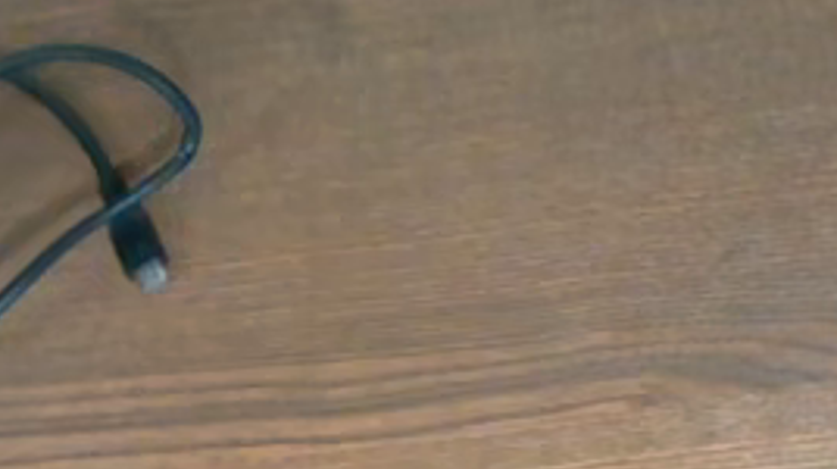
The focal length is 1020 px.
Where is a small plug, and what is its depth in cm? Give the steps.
Position in the image: (135, 236)
Edge pixels: (125, 213), (156, 292)
Size in the image = sqrt((156 - 125)^2 + (292 - 213)^2) = 85 px
Physical size ≈ 3.2 cm
Distance from the camera = focal length * physical size / size in the image = 1020 * 3.2 / 85 = 38.4 cm
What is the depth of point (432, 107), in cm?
38.4
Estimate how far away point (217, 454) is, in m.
0.360
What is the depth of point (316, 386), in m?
0.364
